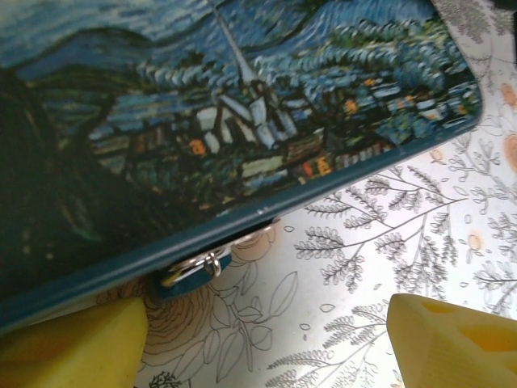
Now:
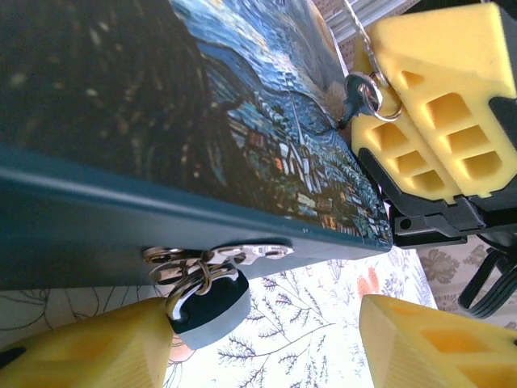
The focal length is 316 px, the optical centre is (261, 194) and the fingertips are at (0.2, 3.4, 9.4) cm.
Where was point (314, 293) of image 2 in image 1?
[426, 170]
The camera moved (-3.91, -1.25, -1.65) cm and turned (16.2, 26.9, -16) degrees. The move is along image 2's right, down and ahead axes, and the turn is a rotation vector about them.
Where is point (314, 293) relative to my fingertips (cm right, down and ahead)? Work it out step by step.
In image 1: (426, 170)
Lens distortion: small
With the camera's turn undone = (426, 170) rotated by (-16.2, -26.9, 16) degrees = (256, 282)
Shift in x = 256 − 314 = -58 px
Pixels from centre = 256 − 261 = -5 px
Depth = (focal length × move right − pixels from centre × move ahead) ÷ shift = (316 × (-3.91) − (-5) × (-1.65)) ÷ (-58) = (-1235.56 − 8.25) ÷ (-58) = -1243.81 ÷ (-58) = 21.4 cm
Right of the camera = (x − centre x) × depth ÷ focal length = (314 − 261) × 21.4 ÷ 316 = 3.6 cm
Down from the camera = (y − centre y) × depth ÷ focal length = (293 − 194) × 21.4 ÷ 316 = 6.7 cm
From the fingertips = (right, down, depth) − fingertips = (3.6, 6.7, 21.4) − (0.2, 3.4, 9.4) = (3.4, 3.3, 12.0) cm
Would the fingertips close on that exact spot? no
